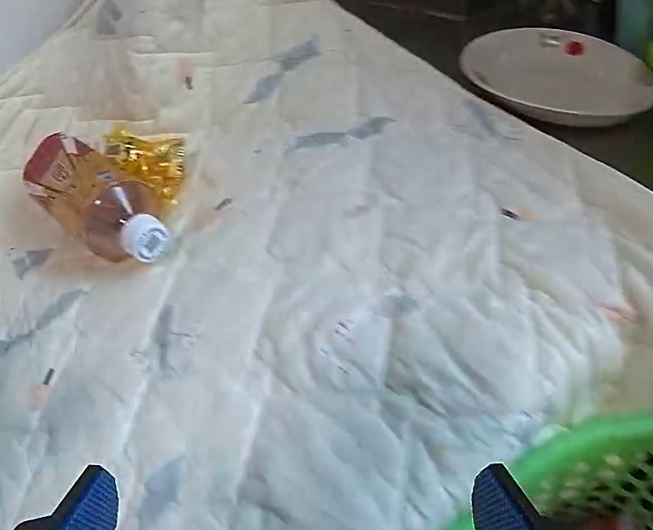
### If you stretched a string from point [124, 131] straight to point [504, 356], how long would it be?
a. 38.0 centimeters
b. 62.6 centimeters
a

### Can you tell how far point [504, 356] is from the camera?
a. 11.0 centimeters
b. 24.1 centimeters
b

### Of the two, point [366, 271] and point [123, 32], which is closest to the camera?
a. point [366, 271]
b. point [123, 32]
a

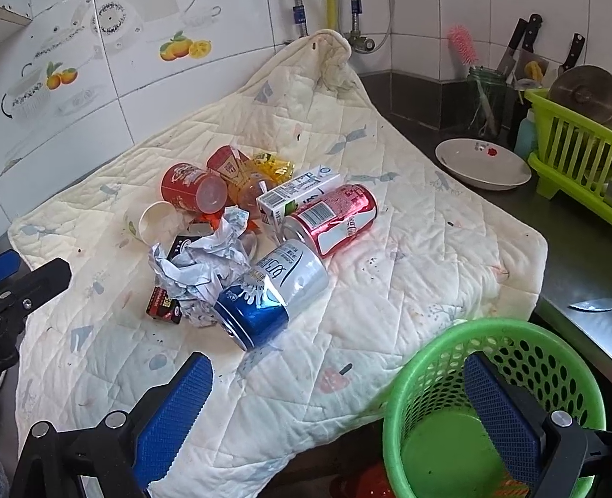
### If you stretched a string from point [384, 201] straight to point [330, 402], how long would it be?
a. 30.1 centimeters
b. 63.0 centimeters
a

### Can you tell how far point [327, 8] is from the camera?
a. 12.1 centimeters
b. 52.4 centimeters
c. 32.2 centimeters
d. 19.8 centimeters
b

### Of the two, point [487, 245] and point [323, 488], which is closest to the camera?
a. point [487, 245]
b. point [323, 488]
a

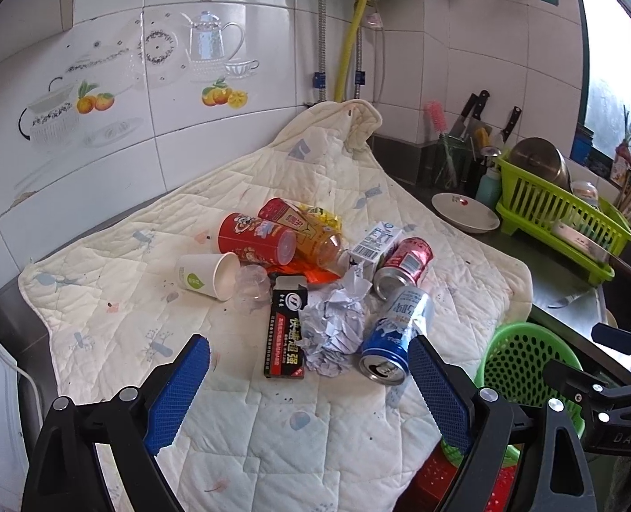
### If you stretched a string from point [231, 441] straight to point [401, 393], how long would it be?
a. 31.2 centimeters
b. 50.2 centimeters
c. 19.4 centimeters
d. 80.8 centimeters
c

### Can you tell how far point [146, 166] is from the camera?
a. 61.1 centimeters
b. 38.5 centimeters
b

### Of the two, point [246, 192] and point [451, 135], which is closest to the camera?
a. point [246, 192]
b. point [451, 135]
a

